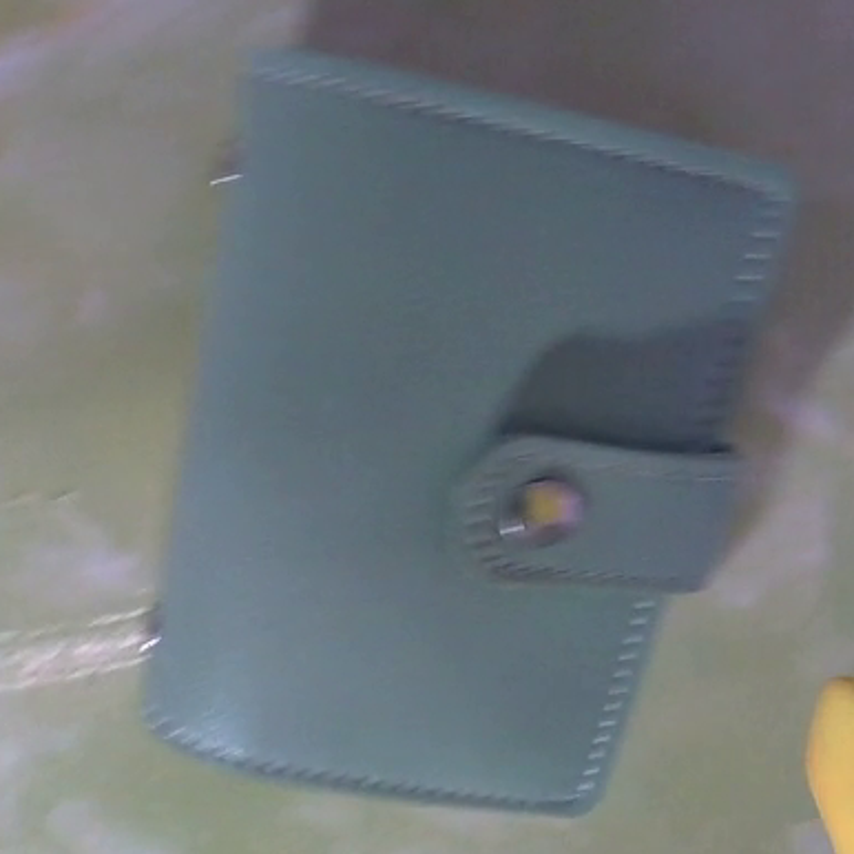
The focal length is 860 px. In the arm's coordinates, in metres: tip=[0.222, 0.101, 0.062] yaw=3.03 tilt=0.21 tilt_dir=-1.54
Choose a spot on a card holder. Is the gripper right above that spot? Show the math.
Card holder: pixel (461, 439)
Spot straight below the gripper: (384, 593)
Offset right in the picture ~ 0.010 m
Offset up in the picture ~ 0.023 m
Picture right, in the arm's axes = (cos(yaw), sin(yaw)) = (cos(3.03), sin(3.03)) = (-0.994, 0.111)
Picture up, in the arm's axes = (-sin(yaw), cos(yaw)) = (-0.111, -0.994)
Move = offset right * picture right + offset up * picture up = 0.010 * (-0.994, 0.111) + 0.023 * (-0.111, -0.994) = (-0.012, -0.022) m
Goal = tip + move = (0.222, 0.101) + (-0.012, -0.022) = (0.210, 0.079) m
Length of the move = sqrt((-0.012)**2 + (-0.022)**2) = 0.025 m
Lined up (within 0.02 m)? 0.025 >= 0.02, so no
